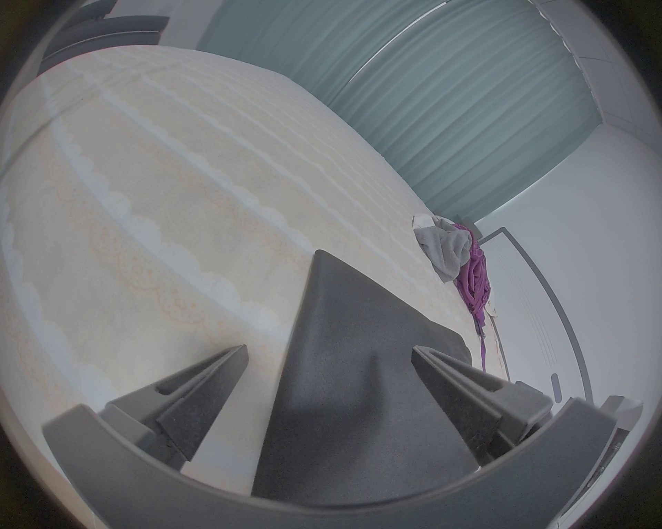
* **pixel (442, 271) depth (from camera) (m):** 0.394
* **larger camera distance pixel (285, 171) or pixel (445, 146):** pixel (445, 146)
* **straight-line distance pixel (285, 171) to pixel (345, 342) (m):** 0.184
